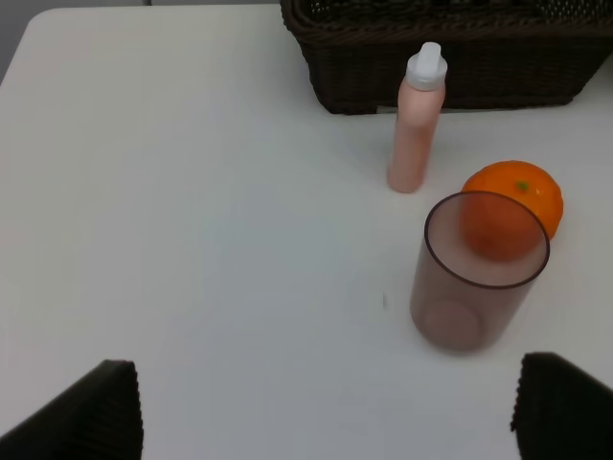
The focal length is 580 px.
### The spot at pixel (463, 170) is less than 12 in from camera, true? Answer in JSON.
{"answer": false}

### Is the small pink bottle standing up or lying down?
The small pink bottle is standing upright.

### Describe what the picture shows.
A white tabletop holds a translucent mauve cup, an orange fruit, a small pink bottle with a white cap and a dark woven basket, with dark gripper tips at the bottom corners.

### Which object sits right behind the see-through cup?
a round orange fruit

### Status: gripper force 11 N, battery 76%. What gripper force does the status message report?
11 N

